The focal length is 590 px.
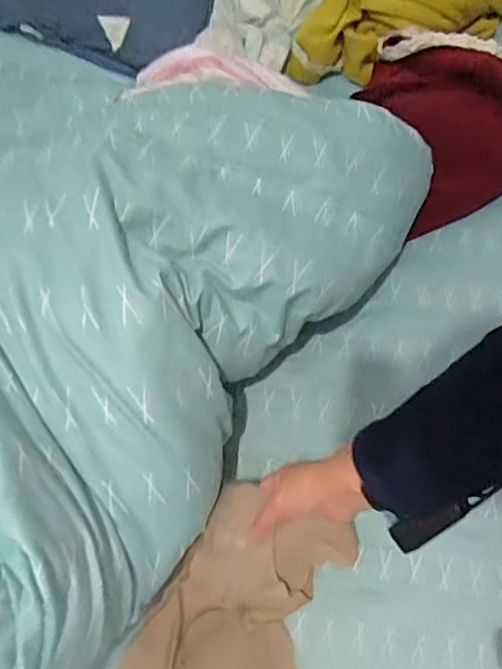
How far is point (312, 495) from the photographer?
0.532 m

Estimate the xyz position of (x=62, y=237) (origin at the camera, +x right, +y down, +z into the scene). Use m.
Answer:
(-0.151, -0.075, 0.548)

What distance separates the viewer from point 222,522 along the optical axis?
1.989ft

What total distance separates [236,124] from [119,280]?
21.4cm

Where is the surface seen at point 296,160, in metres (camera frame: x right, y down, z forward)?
(0.052, -0.169, 0.618)

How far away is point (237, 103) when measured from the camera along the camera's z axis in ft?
2.154

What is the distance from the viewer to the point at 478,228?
0.783 meters

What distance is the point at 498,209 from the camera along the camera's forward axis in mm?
789

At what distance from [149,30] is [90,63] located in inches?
4.00

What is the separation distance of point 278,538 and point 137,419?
18.3cm

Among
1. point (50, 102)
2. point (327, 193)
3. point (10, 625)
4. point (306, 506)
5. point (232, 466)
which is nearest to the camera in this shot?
point (10, 625)

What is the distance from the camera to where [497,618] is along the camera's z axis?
23.29 inches

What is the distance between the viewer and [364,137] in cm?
65.7

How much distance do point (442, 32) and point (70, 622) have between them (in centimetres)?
82.4

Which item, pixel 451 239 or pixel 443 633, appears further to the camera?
pixel 451 239

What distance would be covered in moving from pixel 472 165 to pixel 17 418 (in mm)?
630

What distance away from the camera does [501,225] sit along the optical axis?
0.785 meters

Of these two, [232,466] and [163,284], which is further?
[232,466]

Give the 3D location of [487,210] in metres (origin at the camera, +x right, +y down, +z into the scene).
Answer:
(0.329, -0.167, 0.788)

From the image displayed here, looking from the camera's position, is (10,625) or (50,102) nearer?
(10,625)

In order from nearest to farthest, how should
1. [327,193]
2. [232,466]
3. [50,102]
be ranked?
[327,193], [232,466], [50,102]

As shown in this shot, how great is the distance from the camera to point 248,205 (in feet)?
1.971

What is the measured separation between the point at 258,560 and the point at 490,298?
440mm
